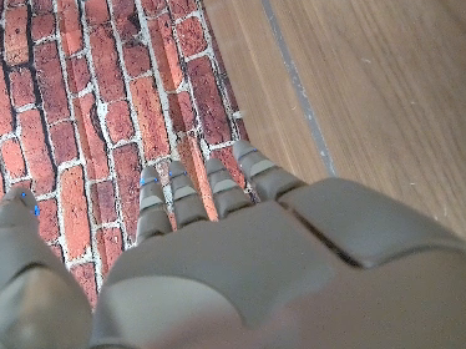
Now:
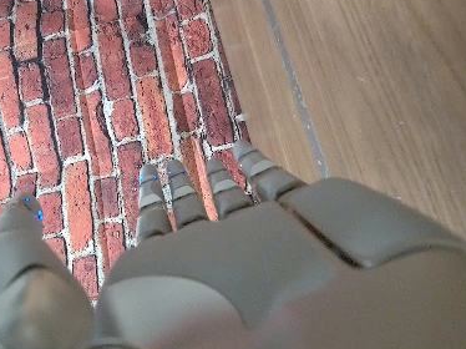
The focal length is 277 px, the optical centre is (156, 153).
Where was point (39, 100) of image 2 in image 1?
[31, 105]
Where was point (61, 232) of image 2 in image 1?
[58, 239]
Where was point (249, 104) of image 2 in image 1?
[246, 100]
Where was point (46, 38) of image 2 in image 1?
[37, 41]
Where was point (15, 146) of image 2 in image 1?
[8, 153]
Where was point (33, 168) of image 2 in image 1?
[26, 175]
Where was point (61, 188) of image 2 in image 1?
[57, 194]
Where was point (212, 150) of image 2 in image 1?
[210, 148]
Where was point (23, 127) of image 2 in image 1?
[15, 133]
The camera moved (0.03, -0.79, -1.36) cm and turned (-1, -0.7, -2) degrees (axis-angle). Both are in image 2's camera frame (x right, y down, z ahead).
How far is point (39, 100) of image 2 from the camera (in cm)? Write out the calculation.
Match in image 1: (31, 105)
Lens distortion: small
Corrected for the turn = (31, 105) rotated by (1, 0.7, 2) degrees = (36, 96)
Shift in y = 96 - 100 = -4 px, too small to triangulate
Depth ~ 67.3 cm
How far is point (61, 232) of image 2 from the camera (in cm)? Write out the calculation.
Match in image 1: (58, 239)
Lens distortion: small, but non-square pixels can throw off triangulation
Depth ~ 62.1 cm
